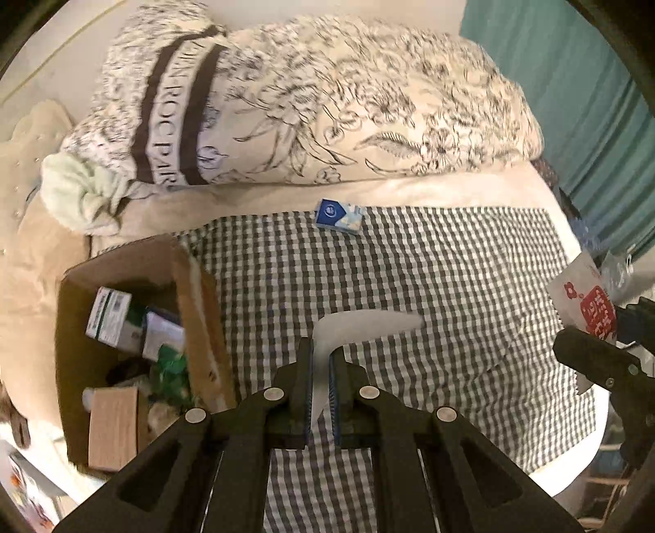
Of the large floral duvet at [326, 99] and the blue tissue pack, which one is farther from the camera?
the blue tissue pack

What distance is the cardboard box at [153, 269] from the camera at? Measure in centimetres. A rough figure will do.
around 27 cm

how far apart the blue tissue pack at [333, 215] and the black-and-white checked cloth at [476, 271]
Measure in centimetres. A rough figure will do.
around 26 cm

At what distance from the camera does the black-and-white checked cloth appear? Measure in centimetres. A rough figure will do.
around 38 cm

